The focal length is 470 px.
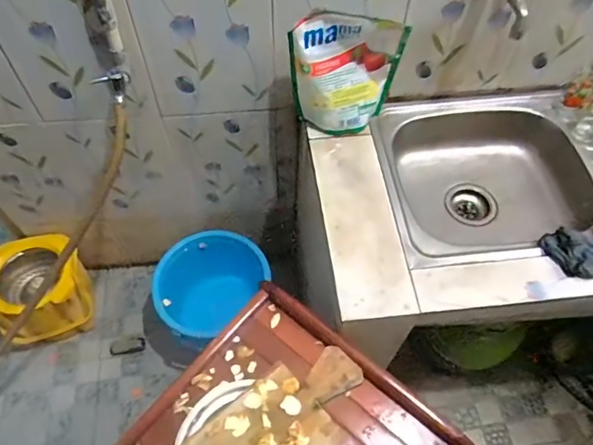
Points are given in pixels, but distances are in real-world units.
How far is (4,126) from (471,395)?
1.37 meters

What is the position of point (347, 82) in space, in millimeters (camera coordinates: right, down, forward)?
(95, -265, 907)

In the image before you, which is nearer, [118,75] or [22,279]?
[118,75]

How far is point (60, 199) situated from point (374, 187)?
0.80 metres

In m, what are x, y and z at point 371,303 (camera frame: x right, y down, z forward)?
(0.123, 0.134, 0.787)

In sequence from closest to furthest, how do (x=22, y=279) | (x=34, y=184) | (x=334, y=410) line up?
(x=334, y=410) → (x=34, y=184) → (x=22, y=279)

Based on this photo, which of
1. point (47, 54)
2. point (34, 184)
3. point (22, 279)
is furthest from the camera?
point (22, 279)

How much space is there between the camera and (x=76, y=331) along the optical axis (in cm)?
144.7

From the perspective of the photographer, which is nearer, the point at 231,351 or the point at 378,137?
the point at 231,351

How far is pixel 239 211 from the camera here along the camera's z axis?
1331 mm

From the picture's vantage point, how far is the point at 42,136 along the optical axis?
103.7 cm

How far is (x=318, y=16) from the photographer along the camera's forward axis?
801 mm

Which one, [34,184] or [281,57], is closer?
[281,57]

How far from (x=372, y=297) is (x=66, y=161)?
0.77 meters

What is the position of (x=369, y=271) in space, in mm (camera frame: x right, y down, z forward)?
(125, 86, 821)

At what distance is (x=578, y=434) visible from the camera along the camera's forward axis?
1.31m

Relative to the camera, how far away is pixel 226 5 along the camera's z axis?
32.14 inches

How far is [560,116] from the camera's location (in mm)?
1009

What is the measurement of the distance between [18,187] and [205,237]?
0.47m

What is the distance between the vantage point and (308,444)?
1.828ft

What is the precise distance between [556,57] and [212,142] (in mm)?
742

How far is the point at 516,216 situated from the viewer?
101.2 centimetres

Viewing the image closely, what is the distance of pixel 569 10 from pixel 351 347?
2.421ft
